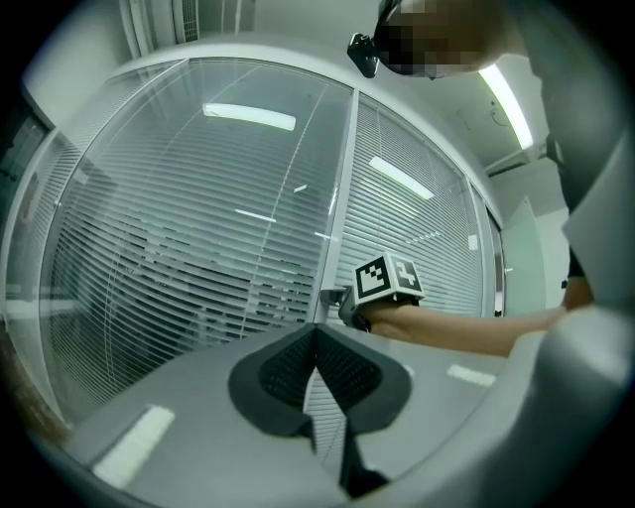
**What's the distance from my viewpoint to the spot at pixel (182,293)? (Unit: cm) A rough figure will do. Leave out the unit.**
27

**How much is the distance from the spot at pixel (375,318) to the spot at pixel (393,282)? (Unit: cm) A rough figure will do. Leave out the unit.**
6

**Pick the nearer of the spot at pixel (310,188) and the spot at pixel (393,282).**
spot at pixel (393,282)

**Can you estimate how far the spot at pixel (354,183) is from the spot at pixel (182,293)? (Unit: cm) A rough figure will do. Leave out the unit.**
60

